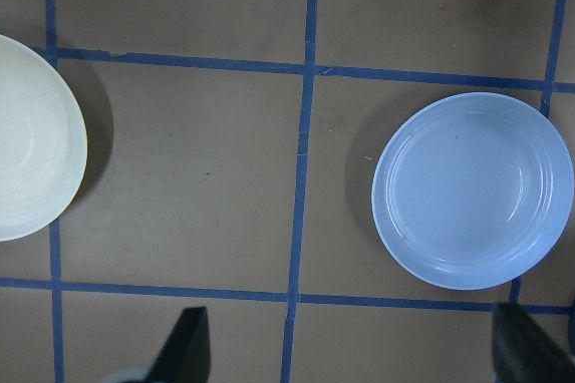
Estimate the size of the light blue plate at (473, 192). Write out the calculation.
Real size ≈ 19.9 cm
Edge pixels: (372, 190), (573, 190)
Size in the image = 573 − 372 = 201 px
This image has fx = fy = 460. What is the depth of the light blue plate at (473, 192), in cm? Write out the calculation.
Depth = focal length × real size ÷ size in the image = 460 × 19.9 ÷ 201 = 45.5 cm
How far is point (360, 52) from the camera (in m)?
0.453
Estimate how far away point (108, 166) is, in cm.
46.4
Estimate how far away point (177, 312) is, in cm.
49.4
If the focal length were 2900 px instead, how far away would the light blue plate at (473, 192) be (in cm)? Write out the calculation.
Depth = focal length × real size ÷ size in the image = 2900 × 19.9 ÷ 201 = 287.1 cm
